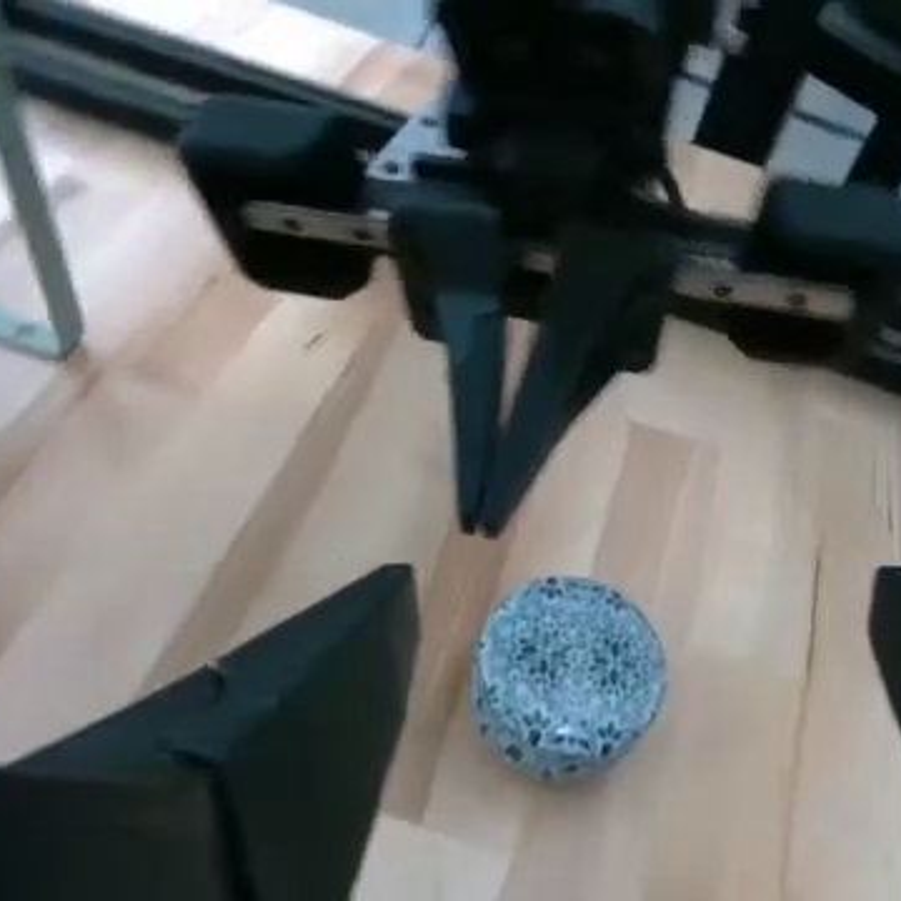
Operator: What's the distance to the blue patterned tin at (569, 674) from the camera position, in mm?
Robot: The blue patterned tin at (569, 674) sits about 261 millimetres away.
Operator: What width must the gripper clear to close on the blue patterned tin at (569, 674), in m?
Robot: Just about 0.062 metres.
